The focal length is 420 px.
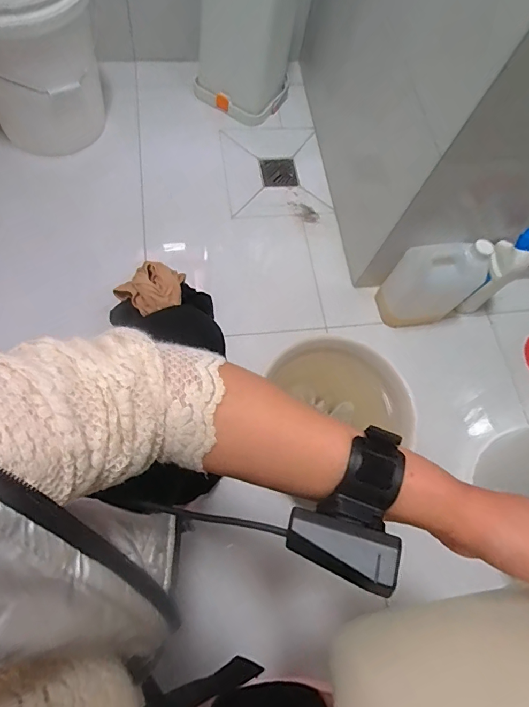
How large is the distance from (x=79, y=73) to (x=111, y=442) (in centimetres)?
96.1

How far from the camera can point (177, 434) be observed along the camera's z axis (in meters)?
0.266

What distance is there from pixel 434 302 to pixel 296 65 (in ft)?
2.626

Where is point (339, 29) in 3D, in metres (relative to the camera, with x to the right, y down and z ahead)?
(0.188, -0.820, 1.069)

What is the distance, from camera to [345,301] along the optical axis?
1.150m

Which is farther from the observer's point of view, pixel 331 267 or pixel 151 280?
pixel 331 267

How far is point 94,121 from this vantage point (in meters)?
1.057

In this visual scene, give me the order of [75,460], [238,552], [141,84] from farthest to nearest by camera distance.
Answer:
[141,84] > [238,552] > [75,460]

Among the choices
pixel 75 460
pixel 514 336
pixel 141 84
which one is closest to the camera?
pixel 75 460

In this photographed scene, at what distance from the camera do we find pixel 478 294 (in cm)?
97.8

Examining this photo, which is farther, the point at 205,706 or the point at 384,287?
the point at 384,287

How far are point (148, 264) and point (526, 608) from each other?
763 mm

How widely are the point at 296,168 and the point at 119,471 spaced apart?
1.081m

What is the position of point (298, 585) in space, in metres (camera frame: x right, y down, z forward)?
(0.060, 0.431, 0.812)

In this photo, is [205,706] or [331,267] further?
[331,267]

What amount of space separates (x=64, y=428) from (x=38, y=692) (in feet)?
0.353

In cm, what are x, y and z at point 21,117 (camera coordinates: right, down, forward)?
(-56.5, -54.6, 92.8)

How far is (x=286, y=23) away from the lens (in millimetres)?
1095

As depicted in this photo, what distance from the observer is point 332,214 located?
111.2cm

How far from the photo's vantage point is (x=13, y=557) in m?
0.140

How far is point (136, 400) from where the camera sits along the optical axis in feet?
0.805

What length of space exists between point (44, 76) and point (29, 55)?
0.169 ft

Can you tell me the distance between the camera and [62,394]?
0.218 metres
